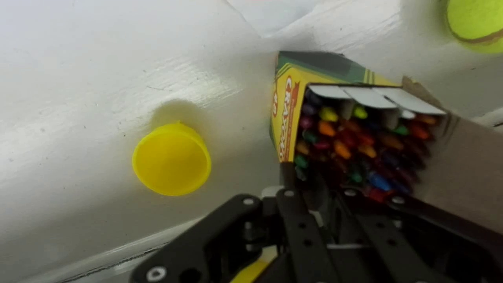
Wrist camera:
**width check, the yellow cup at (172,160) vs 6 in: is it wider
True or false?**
False

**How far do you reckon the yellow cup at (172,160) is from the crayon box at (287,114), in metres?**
0.118 m

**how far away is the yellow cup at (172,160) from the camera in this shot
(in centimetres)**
25.4 cm

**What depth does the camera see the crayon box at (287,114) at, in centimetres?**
19.1 cm

